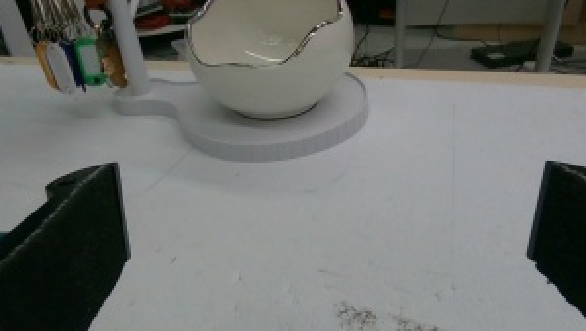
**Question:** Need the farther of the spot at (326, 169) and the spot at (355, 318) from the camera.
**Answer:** It would be the spot at (326, 169).

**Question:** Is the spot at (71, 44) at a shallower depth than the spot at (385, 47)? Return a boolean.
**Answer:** True

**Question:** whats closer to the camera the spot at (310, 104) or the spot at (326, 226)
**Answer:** Looks like the spot at (326, 226).

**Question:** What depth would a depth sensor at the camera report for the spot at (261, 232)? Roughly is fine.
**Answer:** Roughly 26 centimeters from the viewpoint.

